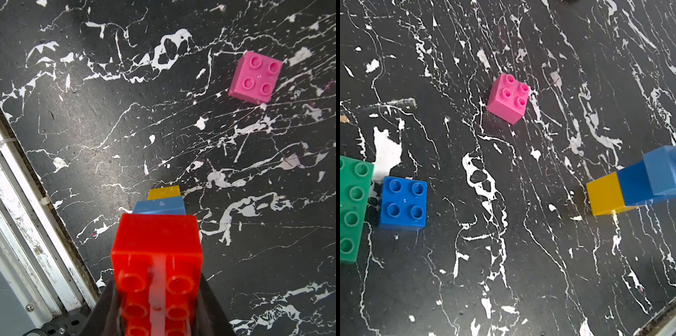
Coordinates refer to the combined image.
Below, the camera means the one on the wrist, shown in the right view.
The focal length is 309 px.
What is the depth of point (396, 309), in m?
0.21
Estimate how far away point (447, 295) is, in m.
0.23
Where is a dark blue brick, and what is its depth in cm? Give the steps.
Location: (403, 203)
Edges: (402, 229), (406, 178)
Size in the image = sqrt((406 - 402)^2 + (229 - 178)^2) = 51 px
Real size ≈ 3.4 cm
Depth = focal length * real size / size in the image = 309 * 3.4 / 51 = 20.6 cm
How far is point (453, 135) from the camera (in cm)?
27.0
